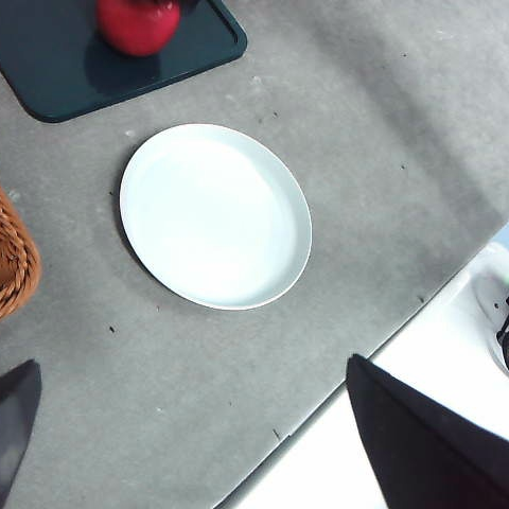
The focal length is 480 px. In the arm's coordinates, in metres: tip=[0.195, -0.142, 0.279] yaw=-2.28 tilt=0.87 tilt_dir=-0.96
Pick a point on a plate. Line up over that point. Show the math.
Plate: at (214, 214)
Where the gripper would land: (98, 460)
Offset right in the image ≈ 0.089 m
Offset up in the image ≈ 0.213 m
Image right, in the arm's axes = (cos(yaw), sin(yaw)) = (cos(-2.28), sin(-2.28)) = (-0.651, -0.759)
Image up, in the arm's axes = (-sin(yaw), cos(yaw)) = (0.759, -0.651)
Move = offset right × image right + offset up × image up = 0.089 × (-0.651, -0.759) + 0.213 × (0.759, -0.651) = (0.104, -0.206) m
Target = tip + move = (0.195, -0.142) + (0.104, -0.206) = (0.299, -0.348) m
Distance to move = √(0.104² + (-0.206)²) = 0.231 m
Lined up before moving (within 0.02 m)? 0.231 ≥ 0.02, so no
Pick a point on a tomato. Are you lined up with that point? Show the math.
Tomato: at (136, 22)
Where the gripper would land: (98, 460)
Offset right in the image ≈ -0.004 m
Offset up in the image ≈ 0.370 m
Image right, in the arm's axes = (cos(yaw), sin(yaw)) = (cos(-2.28), sin(-2.28)) = (-0.651, -0.759)
Image up, in the arm's axes = (-sin(yaw), cos(yaw)) = (0.759, -0.651)
Move = offset right × image right + offset up × image up = -0.004 × (-0.651, -0.759) + 0.370 × (0.759, -0.651) = (0.283, -0.238) m
Target = tip + move = (0.195, -0.142) + (0.283, -0.238) = (0.478, -0.380) m
Distance to move = √(0.283² + (-0.238)²) = 0.370 m
Lined up (within 0.02 m)? 0.370 ≥ 0.02, so no
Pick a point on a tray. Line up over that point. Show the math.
Tray: at (50, 65)
Where the gripper would land: (98, 460)
Offset right in the image ≈ -0.076 m
Offset up in the image ≈ 0.341 m
Image right, in the arm's axes = (cos(yaw), sin(yaw)) = (cos(-2.28), sin(-2.28)) = (-0.651, -0.759)
Image up, in the arm's axes = (-sin(yaw), cos(yaw)) = (0.759, -0.651)
Move = offset right × image right + offset up × image up = -0.076 × (-0.651, -0.759) + 0.341 × (0.759, -0.651) = (0.308, -0.164) m
Target = tip + move = (0.195, -0.142) + (0.308, -0.164) = (0.503, -0.306) m
Distance to move = √(0.308² + (-0.164)²) = 0.349 m
Lined up before moving (within 0.02 m)? 0.349 ≥ 0.02, so no
